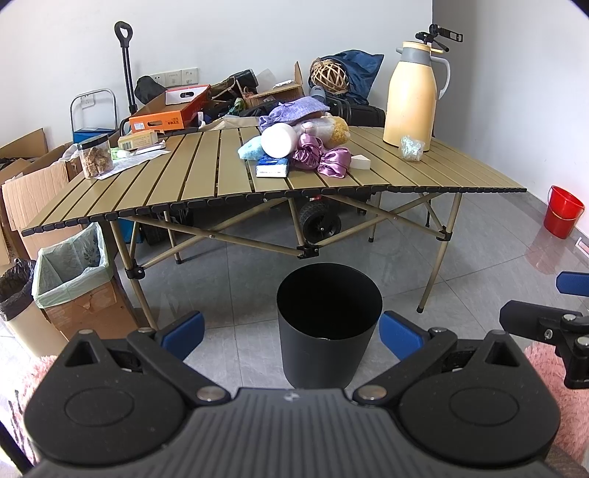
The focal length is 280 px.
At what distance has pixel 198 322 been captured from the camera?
127 millimetres

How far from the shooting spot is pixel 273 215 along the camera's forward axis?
4.462ft

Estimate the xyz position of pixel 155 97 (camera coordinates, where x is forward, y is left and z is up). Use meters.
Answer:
(1.040, 0.647, 0.698)

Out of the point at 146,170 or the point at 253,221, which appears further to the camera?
the point at 253,221

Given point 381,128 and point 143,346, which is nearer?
point 143,346

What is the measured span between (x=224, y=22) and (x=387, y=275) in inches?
55.89

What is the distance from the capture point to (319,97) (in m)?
0.999

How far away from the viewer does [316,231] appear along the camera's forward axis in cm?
113.3

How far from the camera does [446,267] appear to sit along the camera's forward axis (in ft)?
3.400

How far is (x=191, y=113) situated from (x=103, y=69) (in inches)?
29.64

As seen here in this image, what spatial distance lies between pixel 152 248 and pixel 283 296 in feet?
2.692

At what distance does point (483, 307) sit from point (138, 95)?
1.777 meters

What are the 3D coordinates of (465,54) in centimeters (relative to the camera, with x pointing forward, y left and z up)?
(183.1, -171.4, 191.0)

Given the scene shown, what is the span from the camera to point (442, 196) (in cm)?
162.7

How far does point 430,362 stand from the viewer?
70 millimetres

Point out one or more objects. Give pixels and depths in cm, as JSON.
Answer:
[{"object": "black bin", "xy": [329, 324], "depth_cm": 73.8}, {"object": "slatted folding bench", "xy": [206, 172], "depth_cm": 50.1}]

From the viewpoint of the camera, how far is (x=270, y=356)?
722 millimetres

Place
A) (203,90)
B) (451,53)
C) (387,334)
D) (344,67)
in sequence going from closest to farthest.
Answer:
1. (387,334)
2. (203,90)
3. (344,67)
4. (451,53)
